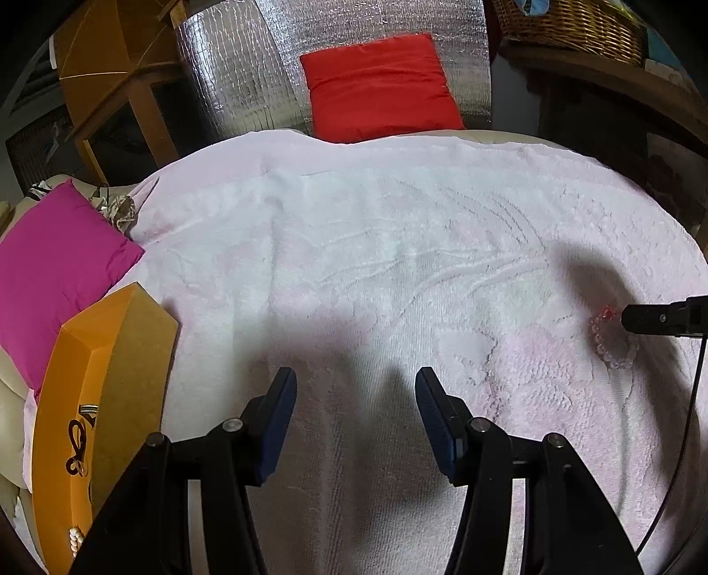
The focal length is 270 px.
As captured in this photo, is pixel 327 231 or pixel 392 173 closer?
pixel 327 231

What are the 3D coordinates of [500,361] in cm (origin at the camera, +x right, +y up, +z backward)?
(8.8, -3.5, -14.4)

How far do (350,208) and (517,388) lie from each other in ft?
0.799

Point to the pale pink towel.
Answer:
[376, 248]

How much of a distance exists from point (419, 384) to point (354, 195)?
25.9 cm

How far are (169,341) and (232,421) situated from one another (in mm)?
176

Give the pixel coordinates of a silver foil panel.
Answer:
(248,75)

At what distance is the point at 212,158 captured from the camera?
1.529 ft

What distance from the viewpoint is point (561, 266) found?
178mm

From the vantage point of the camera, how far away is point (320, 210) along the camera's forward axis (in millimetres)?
300

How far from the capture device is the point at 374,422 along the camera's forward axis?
14.0cm

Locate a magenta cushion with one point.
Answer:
(53,274)

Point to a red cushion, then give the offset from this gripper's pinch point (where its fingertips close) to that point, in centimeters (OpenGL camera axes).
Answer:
[376,84], offset (6.1, 62.1, -41.7)

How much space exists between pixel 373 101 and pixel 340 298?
63.3cm

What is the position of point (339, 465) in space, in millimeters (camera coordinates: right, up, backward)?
(-8, -86, -128)

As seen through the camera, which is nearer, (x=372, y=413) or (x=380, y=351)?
(x=372, y=413)

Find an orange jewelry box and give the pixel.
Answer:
[101, 397]

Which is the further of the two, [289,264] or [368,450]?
[289,264]

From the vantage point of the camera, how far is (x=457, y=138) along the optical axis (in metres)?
0.424

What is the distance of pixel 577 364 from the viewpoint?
12.7cm

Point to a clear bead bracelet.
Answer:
(613, 344)

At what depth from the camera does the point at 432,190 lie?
284 millimetres

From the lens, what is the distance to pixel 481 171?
302 mm
